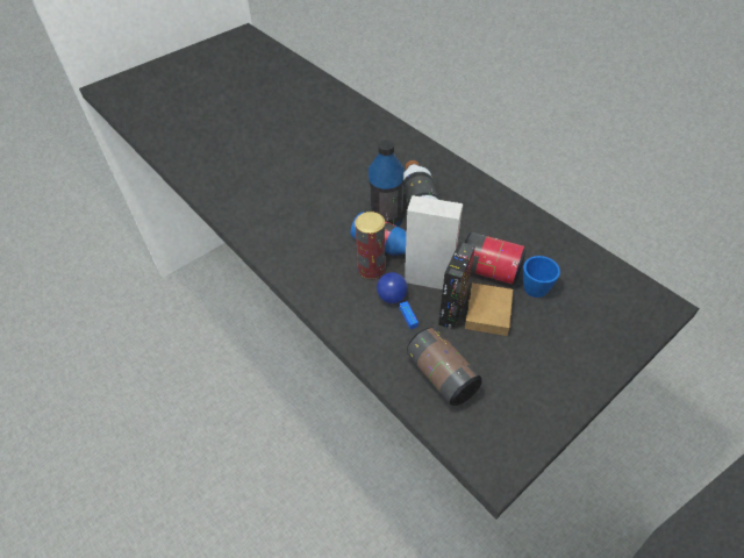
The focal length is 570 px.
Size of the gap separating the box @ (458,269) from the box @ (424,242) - 0.9 cm
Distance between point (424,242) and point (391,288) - 10.3 cm
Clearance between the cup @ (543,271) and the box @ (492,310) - 2.6 cm
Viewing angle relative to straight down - 40°
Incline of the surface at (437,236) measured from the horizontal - 90°
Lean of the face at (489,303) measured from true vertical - 90°
